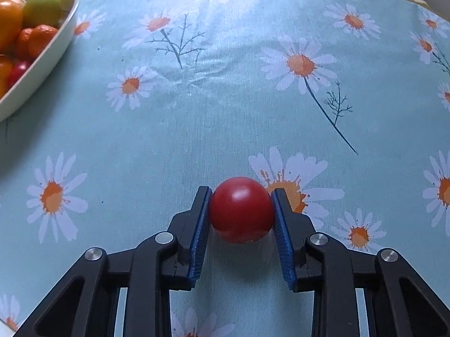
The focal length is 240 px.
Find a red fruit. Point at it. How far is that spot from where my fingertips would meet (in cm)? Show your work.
Where the fingertips would meet: pixel (242, 195), depth ~ 13.1 cm
Red fruit: pixel (241, 209), depth ~ 9.9 cm
Forward = object depth - fingertip depth = 9.9 - 13.1 = -3.2 cm
Right of the fingertips ~ 0.0 cm
Down from the fingertips ~ -0.2 cm
Distance = sqrt(forward**2 + right**2 + down**2) = sqrt((-3.2)**2 + 0.0**2 + (-0.2)**2) = 3.2 cm
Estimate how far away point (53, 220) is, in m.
0.114
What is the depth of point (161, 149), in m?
0.140
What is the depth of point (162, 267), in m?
0.067
